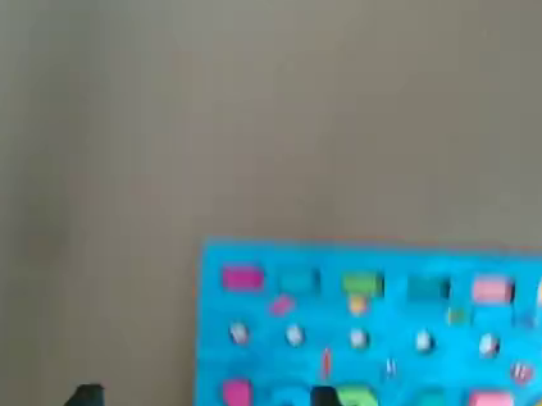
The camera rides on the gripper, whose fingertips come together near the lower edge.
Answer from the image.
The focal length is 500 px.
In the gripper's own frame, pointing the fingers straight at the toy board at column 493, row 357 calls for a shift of 15.6 cm right and 3.3 cm down.
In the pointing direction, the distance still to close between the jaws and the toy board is 13.0 cm.
